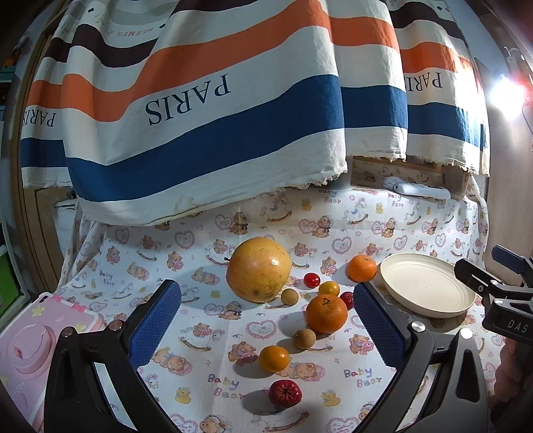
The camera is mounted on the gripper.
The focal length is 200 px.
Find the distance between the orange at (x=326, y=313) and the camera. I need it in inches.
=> Relative to the camera, the orange at (x=326, y=313) sits at a depth of 7.9in.
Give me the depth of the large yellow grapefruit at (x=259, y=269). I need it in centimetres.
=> The large yellow grapefruit at (x=259, y=269) appears at a camera distance of 23.1cm.
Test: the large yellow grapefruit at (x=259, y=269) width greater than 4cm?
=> yes
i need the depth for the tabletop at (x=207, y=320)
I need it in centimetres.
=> The range from the camera to the tabletop at (x=207, y=320) is 22.9cm.
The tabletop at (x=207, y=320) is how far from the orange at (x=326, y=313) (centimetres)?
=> The actual distance between the orange at (x=326, y=313) and the tabletop at (x=207, y=320) is close to 14.5cm.
